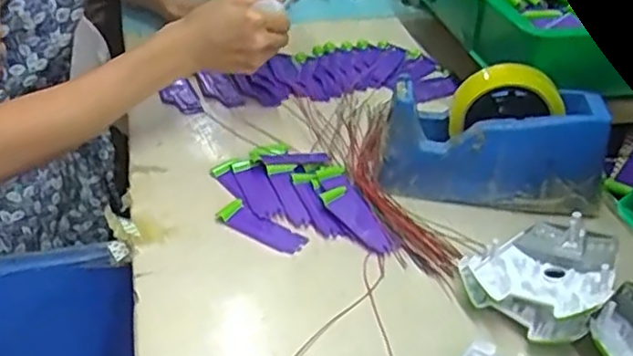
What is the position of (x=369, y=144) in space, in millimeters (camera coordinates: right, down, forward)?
(54, -34, 684)

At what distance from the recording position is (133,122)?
2.289ft

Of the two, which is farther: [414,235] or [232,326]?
[414,235]

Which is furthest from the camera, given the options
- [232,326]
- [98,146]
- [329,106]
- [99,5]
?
[99,5]

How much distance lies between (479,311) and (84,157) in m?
0.53

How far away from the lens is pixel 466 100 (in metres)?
0.61

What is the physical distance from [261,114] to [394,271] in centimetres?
26.2

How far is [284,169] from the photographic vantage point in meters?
0.64

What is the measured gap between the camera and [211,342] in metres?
0.48

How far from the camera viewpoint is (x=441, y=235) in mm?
587

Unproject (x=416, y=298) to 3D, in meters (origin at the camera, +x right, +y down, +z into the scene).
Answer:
(0.079, 0.095, 0.536)

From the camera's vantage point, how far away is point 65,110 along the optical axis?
57.8cm

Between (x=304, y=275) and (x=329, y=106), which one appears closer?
(x=304, y=275)

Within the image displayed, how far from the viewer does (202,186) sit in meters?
0.62

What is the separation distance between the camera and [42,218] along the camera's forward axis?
0.71 meters

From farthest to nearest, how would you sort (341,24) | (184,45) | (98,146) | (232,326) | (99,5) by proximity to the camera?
(99,5) > (341,24) > (98,146) > (184,45) > (232,326)

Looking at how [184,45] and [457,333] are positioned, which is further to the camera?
[184,45]

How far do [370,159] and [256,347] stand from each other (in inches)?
9.83

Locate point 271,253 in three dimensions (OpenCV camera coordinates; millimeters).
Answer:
(-37, 62, 560)

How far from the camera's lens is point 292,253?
566mm

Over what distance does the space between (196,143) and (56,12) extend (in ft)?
0.59

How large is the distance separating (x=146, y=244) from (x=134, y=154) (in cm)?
12.6

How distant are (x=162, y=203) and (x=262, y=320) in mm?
161
